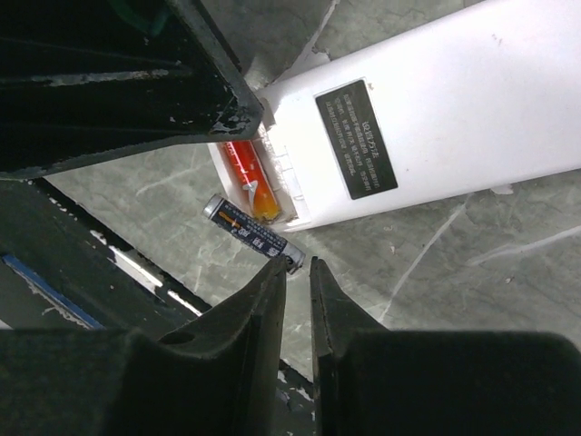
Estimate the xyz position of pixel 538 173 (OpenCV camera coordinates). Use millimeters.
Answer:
(75, -13, 114)

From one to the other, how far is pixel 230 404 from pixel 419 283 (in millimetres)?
122

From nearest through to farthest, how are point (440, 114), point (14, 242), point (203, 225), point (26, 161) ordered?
point (26, 161) < point (440, 114) < point (203, 225) < point (14, 242)

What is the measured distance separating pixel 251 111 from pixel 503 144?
0.077 m

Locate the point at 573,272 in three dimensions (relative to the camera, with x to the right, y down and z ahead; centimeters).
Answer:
(10.3, 2.0, 13.7)

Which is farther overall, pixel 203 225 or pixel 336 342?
pixel 203 225

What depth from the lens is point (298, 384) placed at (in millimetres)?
209

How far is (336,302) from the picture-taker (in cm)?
9.6

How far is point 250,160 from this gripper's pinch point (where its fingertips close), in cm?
4.4

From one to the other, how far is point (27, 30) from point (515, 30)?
0.117 m

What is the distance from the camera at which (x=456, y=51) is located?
0.109 m

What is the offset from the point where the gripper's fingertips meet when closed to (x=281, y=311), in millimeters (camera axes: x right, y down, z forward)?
(-5, 12, -21)

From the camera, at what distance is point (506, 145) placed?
0.114 m

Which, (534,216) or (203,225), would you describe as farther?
(203,225)

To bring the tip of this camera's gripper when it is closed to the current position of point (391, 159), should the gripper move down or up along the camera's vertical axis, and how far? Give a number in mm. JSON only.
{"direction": "up", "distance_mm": 37}

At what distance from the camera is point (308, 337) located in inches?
7.63

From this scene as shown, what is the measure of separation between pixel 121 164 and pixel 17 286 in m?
0.126

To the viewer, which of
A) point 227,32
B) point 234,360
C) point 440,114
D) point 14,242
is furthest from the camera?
point 14,242

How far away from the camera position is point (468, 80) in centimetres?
11.1

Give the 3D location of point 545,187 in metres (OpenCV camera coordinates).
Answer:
(0.088, -0.010, 0.130)

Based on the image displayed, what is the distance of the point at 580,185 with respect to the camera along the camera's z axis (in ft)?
0.414

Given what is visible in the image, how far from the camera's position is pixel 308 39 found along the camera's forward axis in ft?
0.459

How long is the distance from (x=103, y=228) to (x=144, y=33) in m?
0.149

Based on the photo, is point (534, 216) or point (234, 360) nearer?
point (234, 360)

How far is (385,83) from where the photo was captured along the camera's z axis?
0.120m

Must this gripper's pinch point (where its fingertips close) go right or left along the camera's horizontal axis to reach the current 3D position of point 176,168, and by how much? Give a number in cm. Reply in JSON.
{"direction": "left", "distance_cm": 5.4}

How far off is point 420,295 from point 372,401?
14.3 centimetres
